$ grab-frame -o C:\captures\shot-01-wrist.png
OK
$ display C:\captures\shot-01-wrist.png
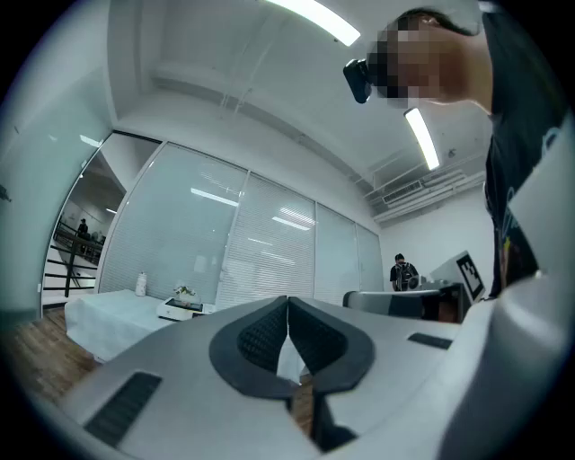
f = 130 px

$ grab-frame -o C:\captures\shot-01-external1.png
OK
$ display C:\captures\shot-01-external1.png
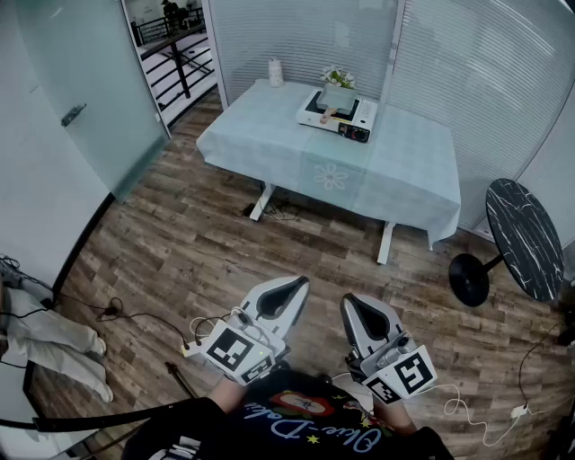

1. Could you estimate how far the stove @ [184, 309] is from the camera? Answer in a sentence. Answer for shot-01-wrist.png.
That's 0.57 m.
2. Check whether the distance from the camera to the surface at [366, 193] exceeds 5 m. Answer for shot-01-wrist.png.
no
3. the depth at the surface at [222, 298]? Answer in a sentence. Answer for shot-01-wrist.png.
The camera is 1.06 m from the surface at [222, 298].
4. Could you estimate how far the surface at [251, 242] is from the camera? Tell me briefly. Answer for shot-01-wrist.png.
Estimated at 1.38 m.
